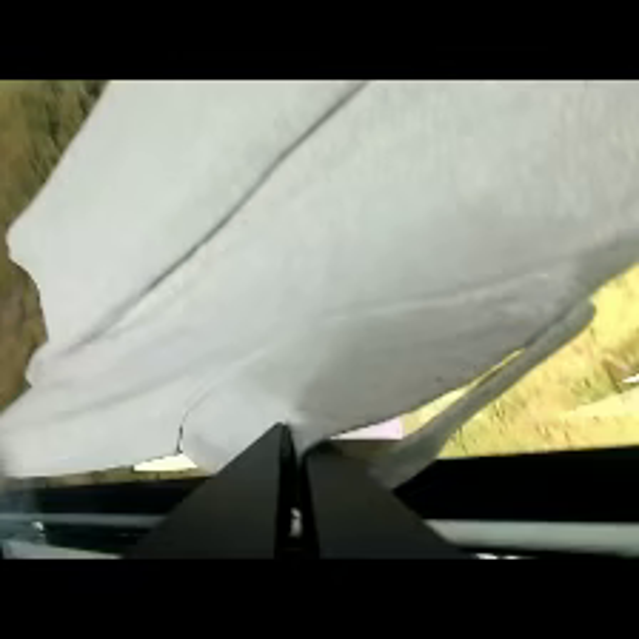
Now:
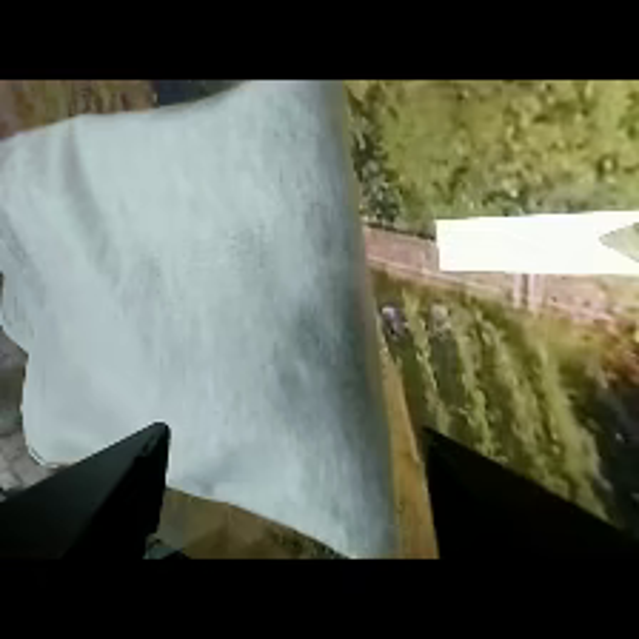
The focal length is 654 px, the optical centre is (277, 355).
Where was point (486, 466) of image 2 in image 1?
on the gripper
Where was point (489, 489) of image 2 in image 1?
on the gripper
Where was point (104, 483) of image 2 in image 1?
on the gripper
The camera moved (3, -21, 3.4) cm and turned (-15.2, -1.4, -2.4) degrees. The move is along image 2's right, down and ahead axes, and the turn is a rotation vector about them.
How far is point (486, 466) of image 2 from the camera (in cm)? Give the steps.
Match in image 1: it moves with the camera, so can't triangulate
Depth ≈ 13.7 cm
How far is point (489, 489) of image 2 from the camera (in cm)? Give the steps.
Match in image 1: it moves with the camera, so can't triangulate
Depth ≈ 12.6 cm
